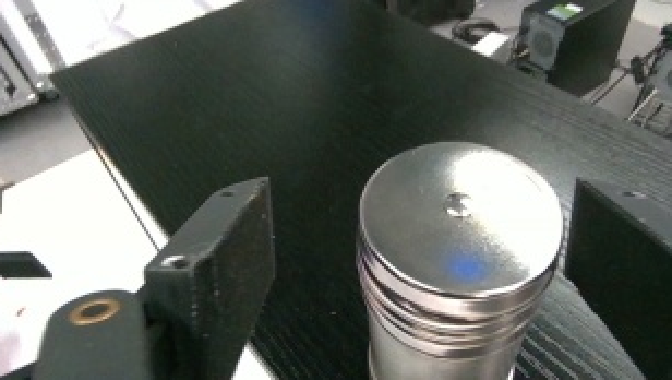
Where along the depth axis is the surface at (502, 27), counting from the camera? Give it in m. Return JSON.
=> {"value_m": 2.054}
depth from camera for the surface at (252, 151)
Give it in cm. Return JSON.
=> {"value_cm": 23.4}
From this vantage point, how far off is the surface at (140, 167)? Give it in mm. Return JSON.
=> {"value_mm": 235}
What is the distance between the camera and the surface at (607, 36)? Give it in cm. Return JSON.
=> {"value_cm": 151.8}
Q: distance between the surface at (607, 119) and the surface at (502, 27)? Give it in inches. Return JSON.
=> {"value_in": 80.7}
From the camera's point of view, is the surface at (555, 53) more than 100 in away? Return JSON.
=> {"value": false}
